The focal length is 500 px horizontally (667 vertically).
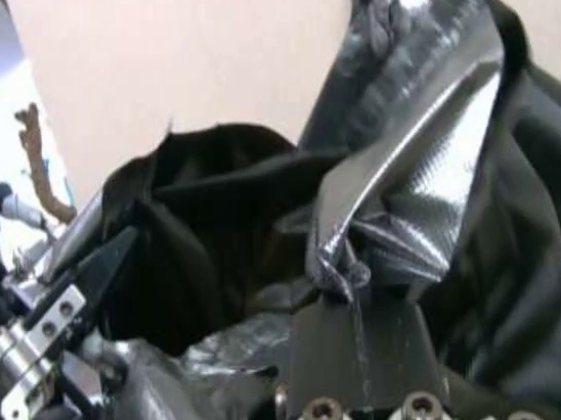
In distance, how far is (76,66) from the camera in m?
0.746

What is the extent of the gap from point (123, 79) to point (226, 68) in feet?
0.584

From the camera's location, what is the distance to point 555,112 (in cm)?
37.6

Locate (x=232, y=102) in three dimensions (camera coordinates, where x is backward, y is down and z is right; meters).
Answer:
(-0.601, -0.095, -0.056)

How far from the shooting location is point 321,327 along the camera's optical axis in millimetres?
125

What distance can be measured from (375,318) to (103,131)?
680 mm

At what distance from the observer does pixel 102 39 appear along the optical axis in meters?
0.703

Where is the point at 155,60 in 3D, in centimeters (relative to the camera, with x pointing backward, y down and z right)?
(-65.4, -14.2, -15.9)

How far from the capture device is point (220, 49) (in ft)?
1.950

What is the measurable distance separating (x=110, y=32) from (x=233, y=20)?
8.31 inches

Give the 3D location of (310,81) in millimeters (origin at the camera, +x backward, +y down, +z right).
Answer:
(-538, -103, 33)

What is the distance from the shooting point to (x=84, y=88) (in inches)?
29.19

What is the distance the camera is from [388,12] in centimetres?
43.2

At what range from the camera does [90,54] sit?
722 mm

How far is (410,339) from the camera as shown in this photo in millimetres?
118
